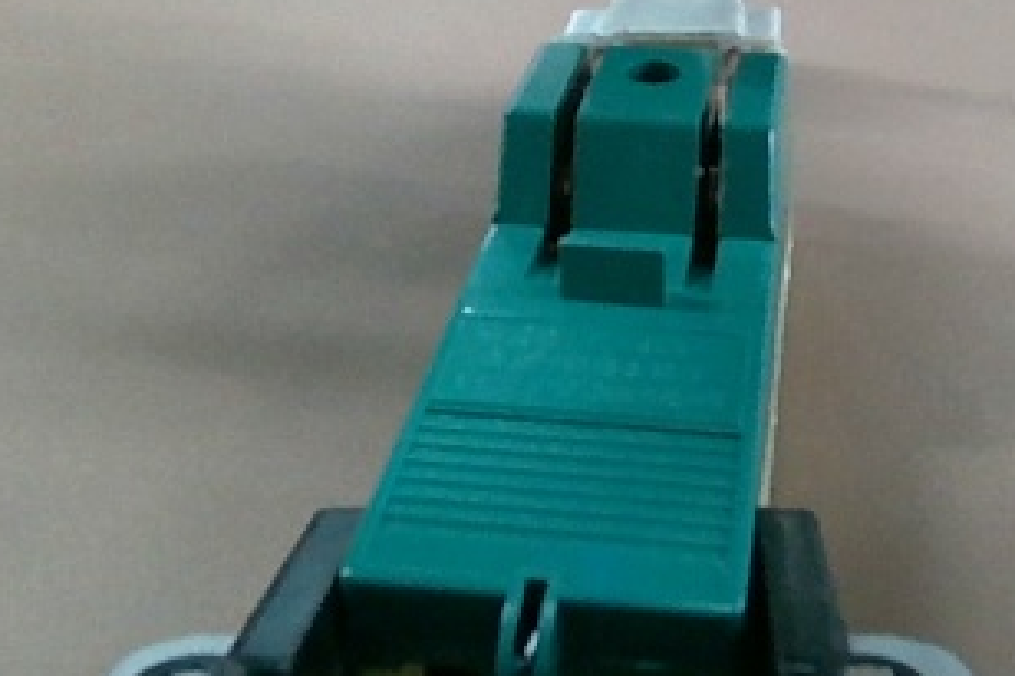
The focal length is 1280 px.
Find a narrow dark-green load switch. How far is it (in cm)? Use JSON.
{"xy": [548, 562], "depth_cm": 13.4}
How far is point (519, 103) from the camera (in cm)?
18.9
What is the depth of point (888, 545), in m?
0.18
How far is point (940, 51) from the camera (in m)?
0.33
